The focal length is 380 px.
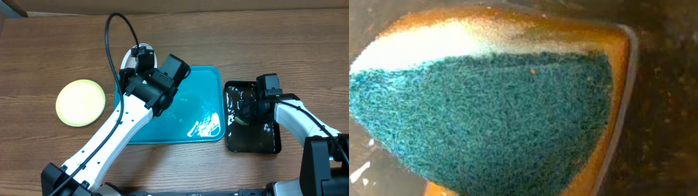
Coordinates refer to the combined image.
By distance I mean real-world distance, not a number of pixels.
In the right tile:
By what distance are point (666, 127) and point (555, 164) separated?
0.105 ft

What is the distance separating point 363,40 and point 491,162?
4.8cm

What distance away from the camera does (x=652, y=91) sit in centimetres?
9.1

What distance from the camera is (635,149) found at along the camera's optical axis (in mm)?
96

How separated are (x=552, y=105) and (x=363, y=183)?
2.64 inches

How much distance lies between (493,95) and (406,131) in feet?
0.066

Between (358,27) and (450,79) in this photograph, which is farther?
(358,27)

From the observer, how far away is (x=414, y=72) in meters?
0.075

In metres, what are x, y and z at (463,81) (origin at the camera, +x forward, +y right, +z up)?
(0.074, -0.012, 0.003)

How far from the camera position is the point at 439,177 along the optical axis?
0.265 feet

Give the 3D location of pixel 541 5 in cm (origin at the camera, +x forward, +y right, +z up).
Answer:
(8.7, 0.4, 2.2)

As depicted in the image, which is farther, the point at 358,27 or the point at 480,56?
the point at 358,27

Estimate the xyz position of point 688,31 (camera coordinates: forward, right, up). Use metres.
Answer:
(0.085, 0.036, 0.015)

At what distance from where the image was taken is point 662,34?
86 millimetres

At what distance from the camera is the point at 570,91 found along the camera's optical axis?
75 millimetres

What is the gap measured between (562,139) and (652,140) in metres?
0.029

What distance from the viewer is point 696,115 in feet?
0.298

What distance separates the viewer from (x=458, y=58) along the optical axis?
7.5 cm

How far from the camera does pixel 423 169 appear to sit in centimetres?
8.1

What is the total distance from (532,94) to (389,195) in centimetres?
6.1
